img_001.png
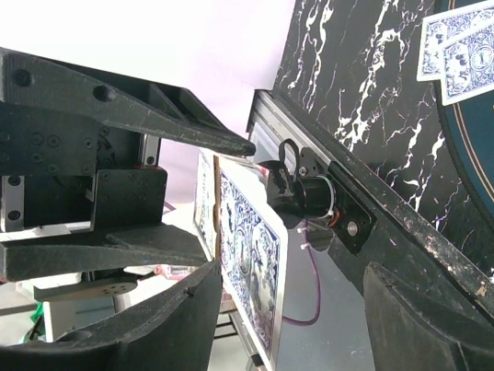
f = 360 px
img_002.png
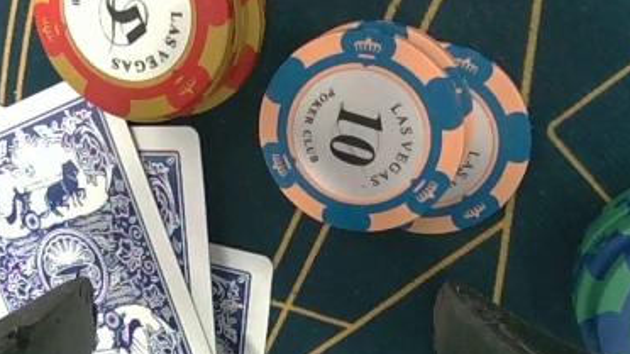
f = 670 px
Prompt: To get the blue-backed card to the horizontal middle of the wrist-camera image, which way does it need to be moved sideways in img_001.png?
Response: Left

